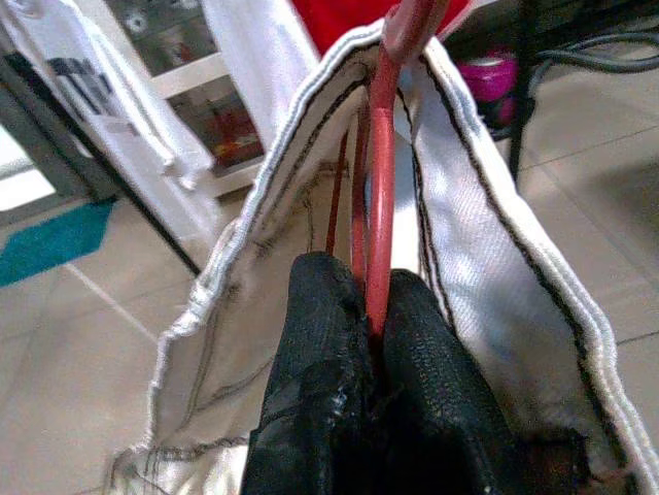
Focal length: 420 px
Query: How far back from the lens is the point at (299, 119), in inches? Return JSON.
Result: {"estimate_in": 3.8}
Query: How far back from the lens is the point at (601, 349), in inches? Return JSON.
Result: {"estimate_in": 2.7}
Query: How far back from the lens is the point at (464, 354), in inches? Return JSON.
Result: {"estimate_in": 2.5}
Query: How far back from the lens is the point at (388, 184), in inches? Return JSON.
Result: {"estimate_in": 2.9}
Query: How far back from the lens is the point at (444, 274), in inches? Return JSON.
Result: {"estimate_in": 3.8}
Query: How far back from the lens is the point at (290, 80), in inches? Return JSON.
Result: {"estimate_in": 23.1}
